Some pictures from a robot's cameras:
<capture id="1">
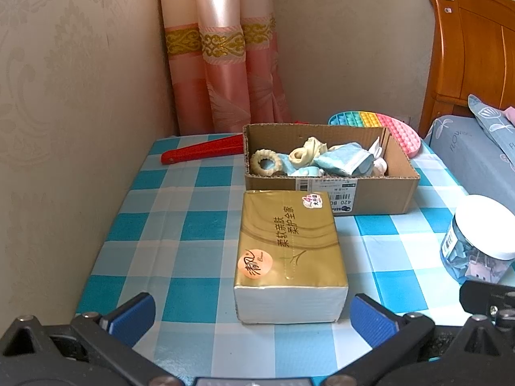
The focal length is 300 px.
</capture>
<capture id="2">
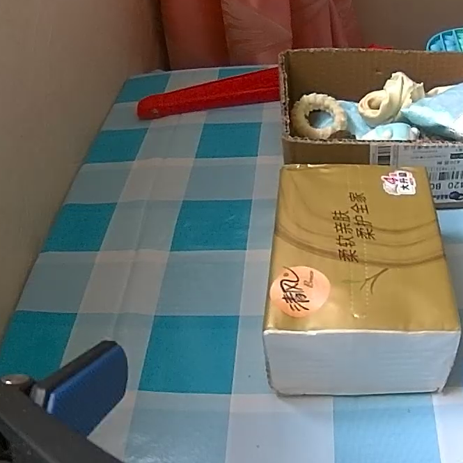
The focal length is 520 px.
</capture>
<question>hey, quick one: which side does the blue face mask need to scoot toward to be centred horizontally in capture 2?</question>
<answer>left</answer>
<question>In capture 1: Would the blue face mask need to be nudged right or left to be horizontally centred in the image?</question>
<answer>left</answer>
